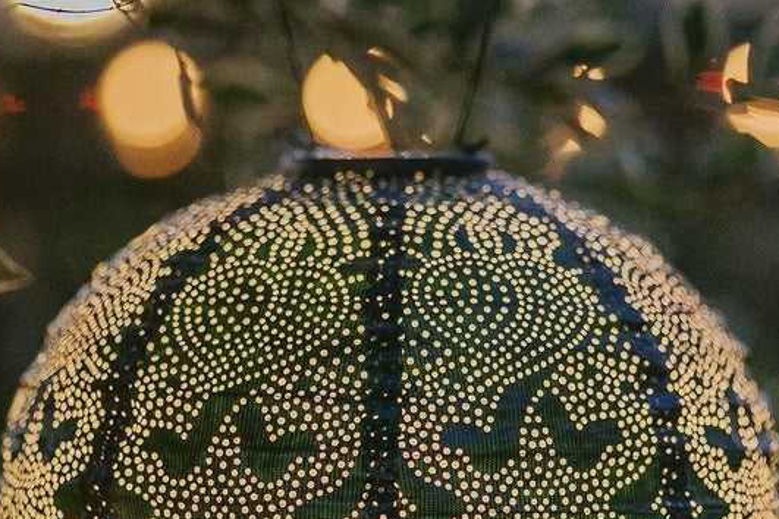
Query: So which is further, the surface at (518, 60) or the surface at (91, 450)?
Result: the surface at (518, 60)
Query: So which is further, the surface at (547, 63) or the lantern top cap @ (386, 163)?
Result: the surface at (547, 63)
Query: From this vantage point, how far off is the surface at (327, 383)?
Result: 92.2 cm
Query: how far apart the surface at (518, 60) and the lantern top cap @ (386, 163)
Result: 37.8 cm
